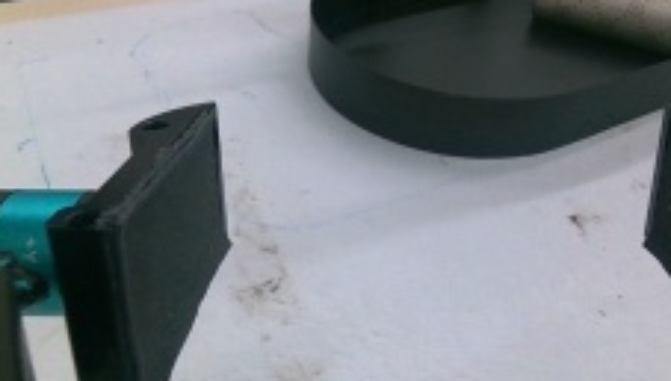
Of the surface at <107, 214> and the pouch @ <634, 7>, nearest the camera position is the surface at <107, 214>.
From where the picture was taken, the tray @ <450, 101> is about 9.9 in away.
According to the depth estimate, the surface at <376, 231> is 9.2 in from the camera.
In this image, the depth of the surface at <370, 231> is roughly 9.2 in.
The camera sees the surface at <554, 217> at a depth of 9.5 in.
